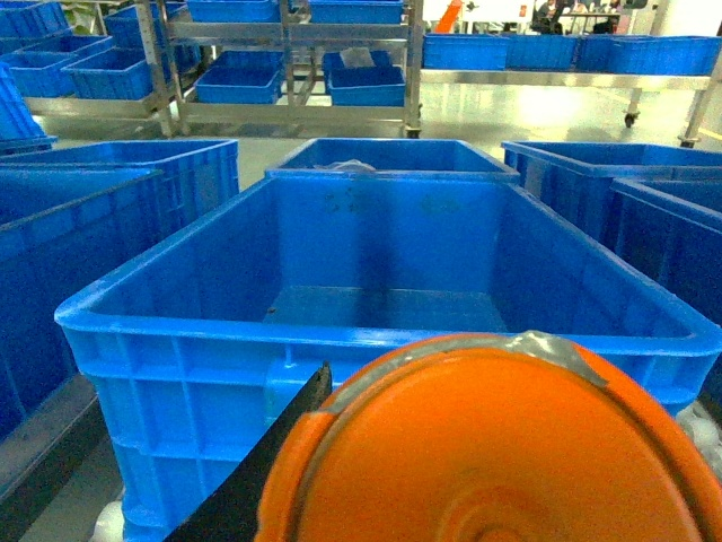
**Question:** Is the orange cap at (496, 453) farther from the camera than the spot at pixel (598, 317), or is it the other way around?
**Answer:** The spot at pixel (598, 317).

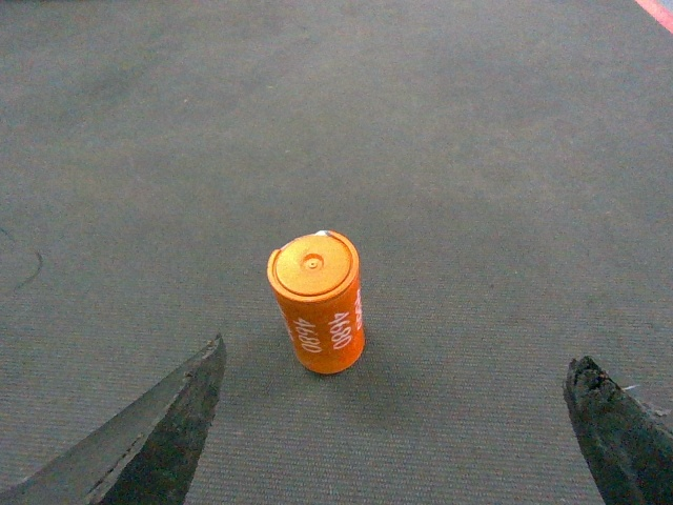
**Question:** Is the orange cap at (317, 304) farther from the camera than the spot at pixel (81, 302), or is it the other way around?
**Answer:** The spot at pixel (81, 302).

